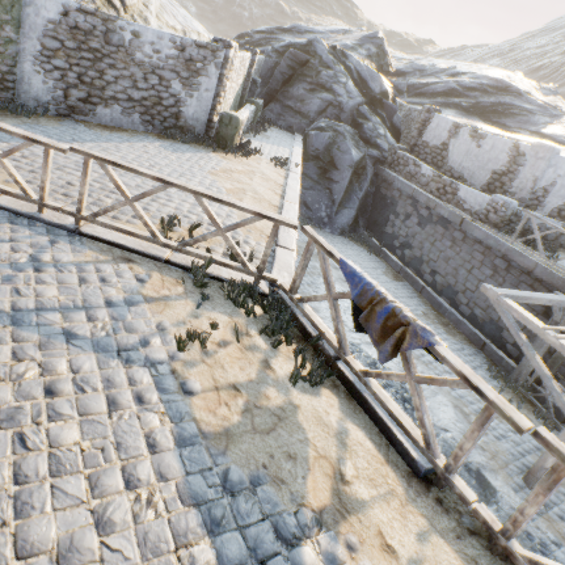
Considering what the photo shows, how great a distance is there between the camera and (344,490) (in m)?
4.08

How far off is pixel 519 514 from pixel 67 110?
1244cm

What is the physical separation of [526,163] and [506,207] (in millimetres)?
1951

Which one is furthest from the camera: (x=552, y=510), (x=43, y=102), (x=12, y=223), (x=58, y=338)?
(x=43, y=102)

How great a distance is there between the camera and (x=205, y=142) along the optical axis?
13196 millimetres

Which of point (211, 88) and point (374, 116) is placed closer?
point (211, 88)

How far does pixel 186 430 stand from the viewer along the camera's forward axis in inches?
157

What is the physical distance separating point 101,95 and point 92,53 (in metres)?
1.12

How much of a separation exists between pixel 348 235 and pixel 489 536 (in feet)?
52.9

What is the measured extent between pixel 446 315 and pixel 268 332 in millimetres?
11765

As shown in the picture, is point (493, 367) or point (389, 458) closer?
point (389, 458)

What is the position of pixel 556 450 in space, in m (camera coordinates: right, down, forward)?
(2.09, 1.25, 3.62)

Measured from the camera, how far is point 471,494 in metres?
4.30

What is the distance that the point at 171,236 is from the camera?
6994 millimetres

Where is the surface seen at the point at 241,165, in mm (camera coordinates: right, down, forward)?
(-1249, -3580, 12313)

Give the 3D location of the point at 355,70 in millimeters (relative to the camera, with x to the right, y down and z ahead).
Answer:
(3854, -11252, 21195)

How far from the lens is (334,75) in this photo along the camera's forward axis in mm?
20395

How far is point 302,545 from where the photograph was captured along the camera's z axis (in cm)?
353

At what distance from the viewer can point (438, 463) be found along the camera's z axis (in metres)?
4.49

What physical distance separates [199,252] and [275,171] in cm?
748

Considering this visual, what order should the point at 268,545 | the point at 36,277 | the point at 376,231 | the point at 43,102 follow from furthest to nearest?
the point at 376,231
the point at 43,102
the point at 36,277
the point at 268,545

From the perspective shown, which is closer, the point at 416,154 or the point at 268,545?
the point at 268,545

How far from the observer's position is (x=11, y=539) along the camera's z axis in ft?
9.26
